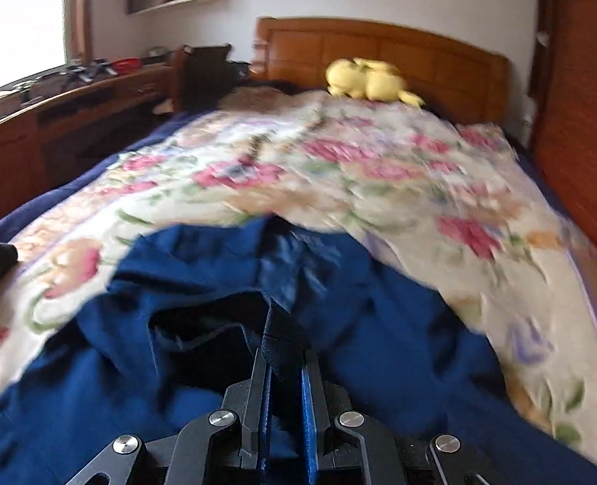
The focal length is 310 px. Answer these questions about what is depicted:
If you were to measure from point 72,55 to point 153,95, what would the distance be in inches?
24.40

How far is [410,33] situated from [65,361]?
1821mm

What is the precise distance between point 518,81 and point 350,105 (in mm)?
1029

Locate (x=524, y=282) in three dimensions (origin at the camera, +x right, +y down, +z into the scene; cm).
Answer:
(34.6, 5.0, 39.0)

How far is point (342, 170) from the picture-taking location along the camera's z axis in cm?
68.7

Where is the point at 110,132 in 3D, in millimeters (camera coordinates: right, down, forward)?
(-919, -576, 1309)

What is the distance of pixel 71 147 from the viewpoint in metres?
1.103

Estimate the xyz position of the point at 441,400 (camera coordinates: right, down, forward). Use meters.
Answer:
(0.121, 0.128, 0.220)

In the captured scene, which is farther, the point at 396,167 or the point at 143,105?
the point at 143,105

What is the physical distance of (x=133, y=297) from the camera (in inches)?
12.16

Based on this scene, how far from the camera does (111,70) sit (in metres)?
1.253

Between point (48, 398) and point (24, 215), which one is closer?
point (48, 398)

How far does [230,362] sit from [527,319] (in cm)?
37.9

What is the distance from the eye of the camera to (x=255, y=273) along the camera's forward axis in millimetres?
365

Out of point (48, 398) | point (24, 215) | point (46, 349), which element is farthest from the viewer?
point (24, 215)

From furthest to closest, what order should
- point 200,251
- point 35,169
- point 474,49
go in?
point 474,49 → point 35,169 → point 200,251

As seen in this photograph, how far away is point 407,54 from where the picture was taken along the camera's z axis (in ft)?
4.468

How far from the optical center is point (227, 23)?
157.7 cm

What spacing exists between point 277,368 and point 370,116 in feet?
4.147

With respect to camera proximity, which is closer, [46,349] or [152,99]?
[46,349]

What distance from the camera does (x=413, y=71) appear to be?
4.546 ft

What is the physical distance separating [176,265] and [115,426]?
210 millimetres

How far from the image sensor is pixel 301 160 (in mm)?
731
